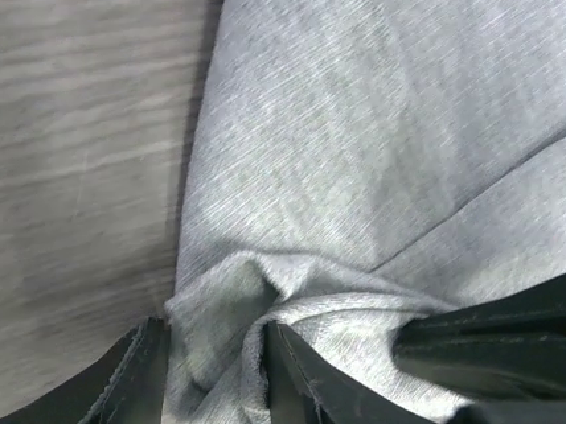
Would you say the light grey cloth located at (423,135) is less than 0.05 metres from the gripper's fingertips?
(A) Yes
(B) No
(B) No
